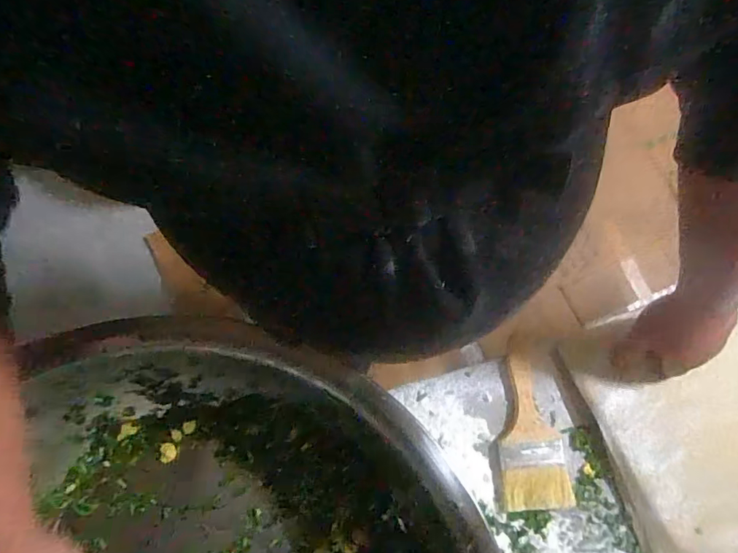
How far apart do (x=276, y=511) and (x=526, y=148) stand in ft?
1.44

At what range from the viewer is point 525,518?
1.732ft

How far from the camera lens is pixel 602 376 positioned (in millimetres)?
559

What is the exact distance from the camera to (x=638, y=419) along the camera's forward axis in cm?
54.0

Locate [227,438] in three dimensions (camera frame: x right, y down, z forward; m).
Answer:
(-0.157, 0.180, 0.552)

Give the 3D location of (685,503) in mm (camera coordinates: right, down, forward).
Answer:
(340, 244, 509)

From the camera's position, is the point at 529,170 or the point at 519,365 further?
the point at 519,365

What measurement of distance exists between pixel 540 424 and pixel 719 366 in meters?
0.22

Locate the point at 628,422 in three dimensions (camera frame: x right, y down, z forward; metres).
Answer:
(0.291, 0.164, 0.540)

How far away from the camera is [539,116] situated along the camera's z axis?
354 millimetres

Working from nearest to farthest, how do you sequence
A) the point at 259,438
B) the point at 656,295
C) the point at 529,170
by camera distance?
1. the point at 529,170
2. the point at 656,295
3. the point at 259,438

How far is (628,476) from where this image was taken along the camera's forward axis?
52.5 cm

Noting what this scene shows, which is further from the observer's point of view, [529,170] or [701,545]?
[701,545]

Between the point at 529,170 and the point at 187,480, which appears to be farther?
the point at 187,480

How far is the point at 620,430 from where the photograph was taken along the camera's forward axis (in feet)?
1.77

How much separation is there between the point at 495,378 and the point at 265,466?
28.0 cm

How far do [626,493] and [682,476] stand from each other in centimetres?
6.3

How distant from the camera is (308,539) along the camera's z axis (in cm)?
51.8

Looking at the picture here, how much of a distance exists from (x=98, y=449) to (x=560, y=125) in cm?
55.4

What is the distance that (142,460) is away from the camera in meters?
0.55

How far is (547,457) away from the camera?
0.54m

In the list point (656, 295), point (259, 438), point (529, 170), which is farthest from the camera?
point (259, 438)

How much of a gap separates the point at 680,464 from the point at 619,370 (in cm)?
11.8
